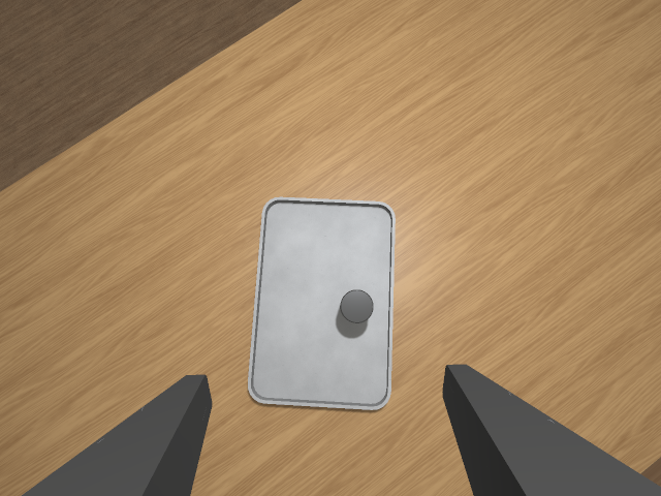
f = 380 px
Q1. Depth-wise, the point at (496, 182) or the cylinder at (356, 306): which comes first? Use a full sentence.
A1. Comparing how far the point at (496, 182) and the cylinder at (356, 306) are from the camera, the nearer is the cylinder at (356, 306).

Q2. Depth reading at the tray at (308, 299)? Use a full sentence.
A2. The tray at (308, 299) has a depth from the camera of 44.5 cm.

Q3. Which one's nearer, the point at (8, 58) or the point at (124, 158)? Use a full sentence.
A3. Of the point at (8, 58) and the point at (124, 158), the lower depth value goes to the point at (124, 158).

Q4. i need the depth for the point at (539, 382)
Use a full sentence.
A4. The distance between the lens and the point at (539, 382) is 42.8 cm.

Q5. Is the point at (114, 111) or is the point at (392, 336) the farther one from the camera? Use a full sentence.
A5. Comparing the point at (114, 111) with the point at (392, 336), the object at greater depth is the point at (114, 111).

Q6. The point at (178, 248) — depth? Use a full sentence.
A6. The distance between the lens and the point at (178, 248) is 46.2 cm.

